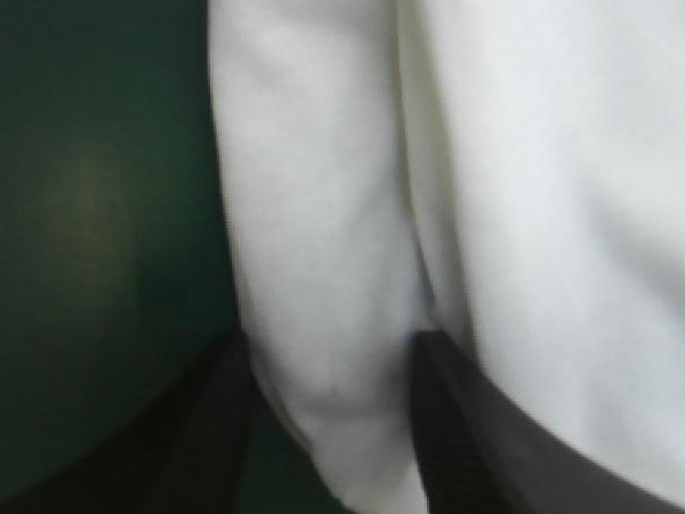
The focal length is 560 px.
the cloth ridge at (313, 263) depth ... 0.109m
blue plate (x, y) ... no blue plate in this image
the spot at (585, 284) depth (from camera) ... 0.109m
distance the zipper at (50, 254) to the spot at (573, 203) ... not found
